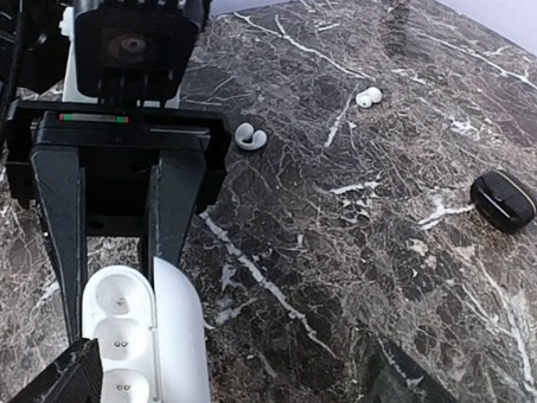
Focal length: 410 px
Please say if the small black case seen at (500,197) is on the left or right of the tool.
Right.

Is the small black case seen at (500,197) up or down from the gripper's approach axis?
Down.

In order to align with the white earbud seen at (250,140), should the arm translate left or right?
Right.

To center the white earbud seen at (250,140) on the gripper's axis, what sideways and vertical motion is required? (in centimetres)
2 centimetres to the right; 5 centimetres down.

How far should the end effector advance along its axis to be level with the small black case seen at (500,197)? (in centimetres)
15 centimetres.

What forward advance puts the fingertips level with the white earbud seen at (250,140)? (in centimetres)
27 centimetres.

